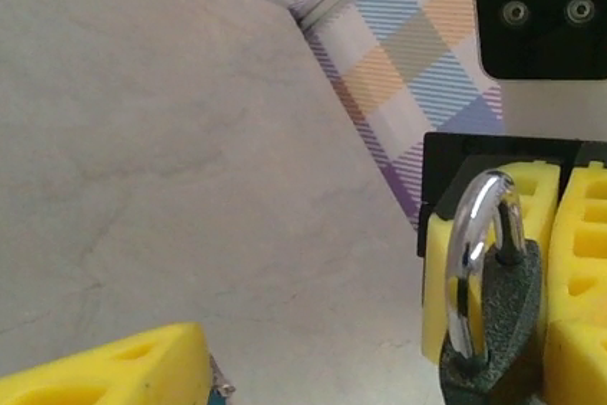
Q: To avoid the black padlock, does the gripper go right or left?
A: Left.
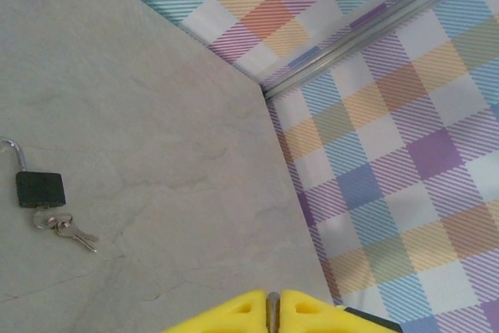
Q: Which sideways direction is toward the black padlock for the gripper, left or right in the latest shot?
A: Left.
